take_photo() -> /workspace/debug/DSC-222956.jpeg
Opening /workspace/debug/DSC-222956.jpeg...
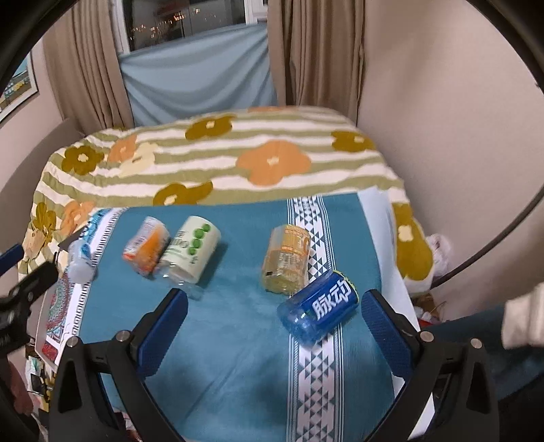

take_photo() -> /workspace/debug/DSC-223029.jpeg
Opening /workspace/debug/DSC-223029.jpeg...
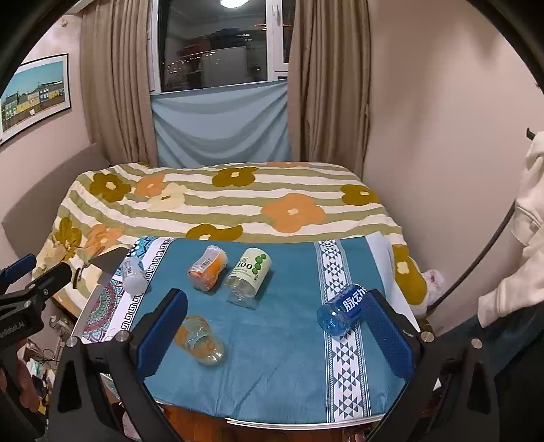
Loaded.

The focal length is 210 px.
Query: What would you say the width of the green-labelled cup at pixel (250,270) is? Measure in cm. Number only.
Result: 6.3
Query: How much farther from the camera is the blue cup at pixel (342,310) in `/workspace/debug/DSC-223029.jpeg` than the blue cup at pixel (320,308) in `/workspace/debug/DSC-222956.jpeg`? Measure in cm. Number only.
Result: 9.5
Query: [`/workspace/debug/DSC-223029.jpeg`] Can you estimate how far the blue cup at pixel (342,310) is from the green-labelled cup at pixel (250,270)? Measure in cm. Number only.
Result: 17.7
